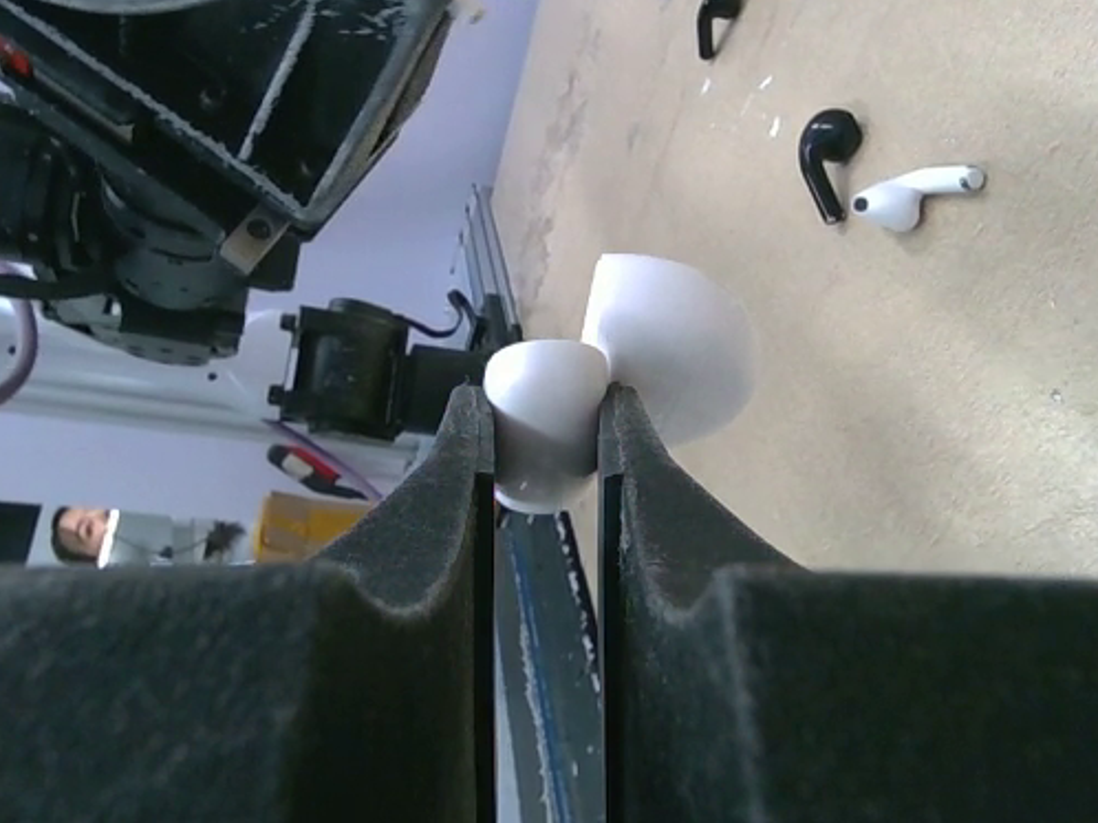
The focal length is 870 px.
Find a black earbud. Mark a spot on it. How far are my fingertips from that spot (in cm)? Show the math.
Where the fingertips would meet: pixel (552, 401), depth ≈ 15.0 cm
Black earbud: pixel (832, 137), depth ≈ 24.7 cm
Ahead = object depth - fingertip depth = 24.7 - 15.0 = 9.7 cm
Right of the fingertips ≈ 7.9 cm
Down from the fingertips ≈ -6.5 cm
Straight-line distance = √(ahead² + right² + down²) = √(9.7² + 7.9² + (-6.5)²) = 14.1 cm
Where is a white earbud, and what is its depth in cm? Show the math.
Position in the image: (889, 204)
Edges: (862, 218), (985, 174)
Apparent size = √((985 - 862)² + (218 - 174)²) = 131 px
Physical size ≈ 3.0 cm
Distance from the camera = focal length × physical size / apparent size = 870 × 3.0 / 131 = 19.9 cm
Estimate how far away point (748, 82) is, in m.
0.325
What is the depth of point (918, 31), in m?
0.230
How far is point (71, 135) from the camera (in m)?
0.223
